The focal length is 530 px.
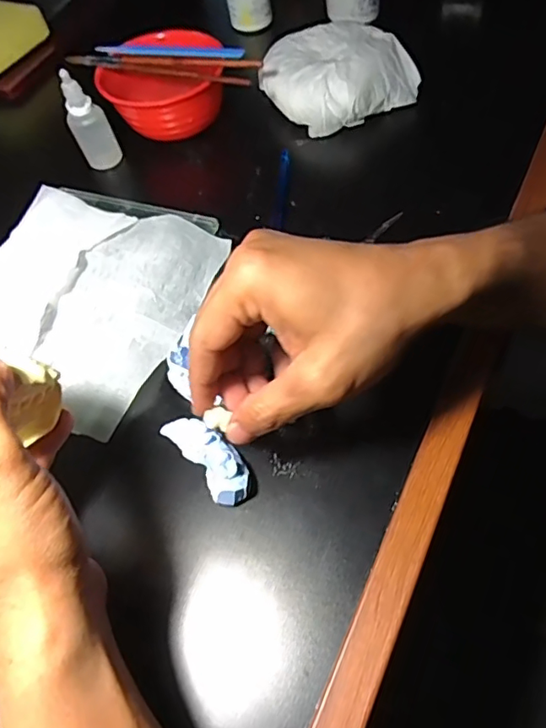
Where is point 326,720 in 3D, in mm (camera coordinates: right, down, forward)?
(26, 169, 228)

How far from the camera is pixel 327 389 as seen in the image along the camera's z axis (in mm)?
242

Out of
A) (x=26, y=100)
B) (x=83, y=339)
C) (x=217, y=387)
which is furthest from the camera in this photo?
(x=26, y=100)

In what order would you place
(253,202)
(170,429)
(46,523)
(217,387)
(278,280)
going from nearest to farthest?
(46,523) < (278,280) < (217,387) < (170,429) < (253,202)

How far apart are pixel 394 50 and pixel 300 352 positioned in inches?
14.48

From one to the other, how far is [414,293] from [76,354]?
23.3cm

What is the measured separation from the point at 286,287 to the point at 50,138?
19.55 inches

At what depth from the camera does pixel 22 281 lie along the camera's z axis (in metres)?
0.408

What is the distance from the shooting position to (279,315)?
24.1 cm

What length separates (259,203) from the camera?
1.478ft

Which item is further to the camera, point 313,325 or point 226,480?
point 226,480

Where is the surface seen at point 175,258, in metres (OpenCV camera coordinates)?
(-0.068, -0.074, 0.411)

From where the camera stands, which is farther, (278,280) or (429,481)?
(429,481)

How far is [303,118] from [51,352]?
11.72 inches

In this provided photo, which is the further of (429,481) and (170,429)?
(170,429)

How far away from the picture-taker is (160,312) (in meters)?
0.387

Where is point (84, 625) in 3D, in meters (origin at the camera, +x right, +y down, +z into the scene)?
(-0.072, 0.104, 0.204)

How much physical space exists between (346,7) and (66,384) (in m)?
0.485

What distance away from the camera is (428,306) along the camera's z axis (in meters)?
0.241

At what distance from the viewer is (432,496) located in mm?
283

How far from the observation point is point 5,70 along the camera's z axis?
1.957 feet

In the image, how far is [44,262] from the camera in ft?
1.374

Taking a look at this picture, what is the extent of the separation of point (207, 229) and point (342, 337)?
24.0cm
